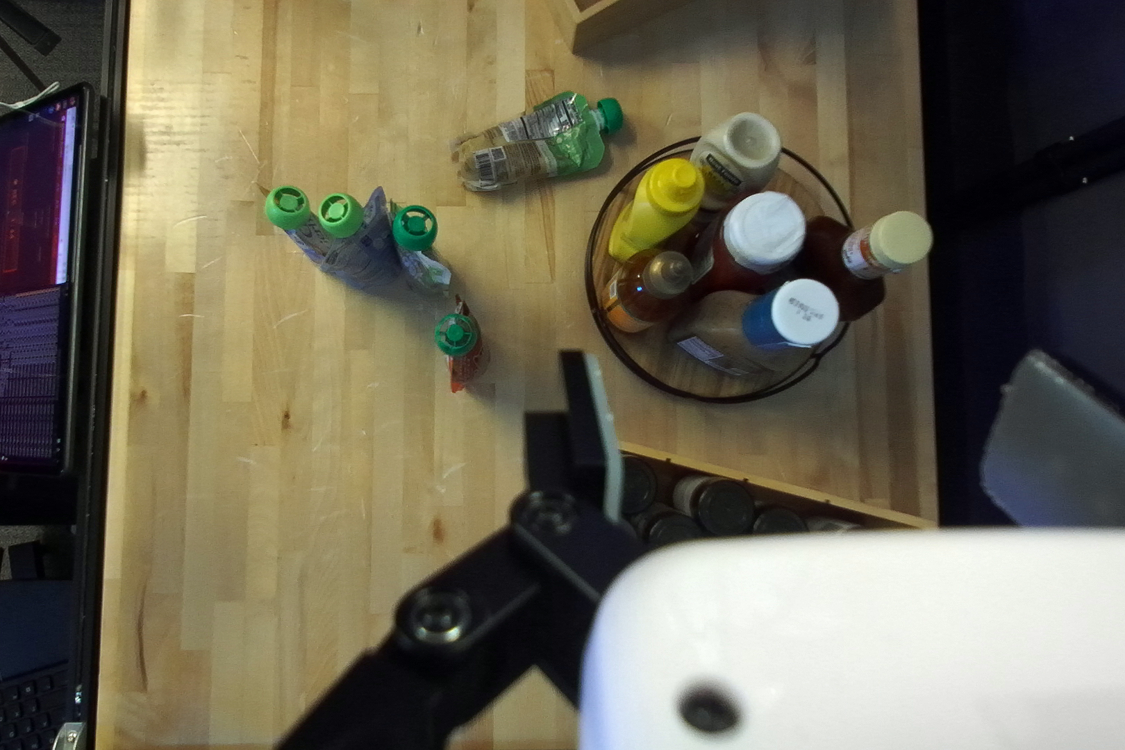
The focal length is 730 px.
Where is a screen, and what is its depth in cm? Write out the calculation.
Position in the image: (17, 278)
Opposite edges: (5, 468), (28, 112)
Size in the image = sqrt((28 - 5)^2 + (468 - 112)^2) = 357 px
Real size: about 35.0 cm
Depth = focal length * real size / size in the image = 730 * 35.0 / 357 = 71.6 cm
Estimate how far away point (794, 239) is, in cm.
51.1
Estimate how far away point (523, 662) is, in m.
0.113
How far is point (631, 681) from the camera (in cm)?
7.7
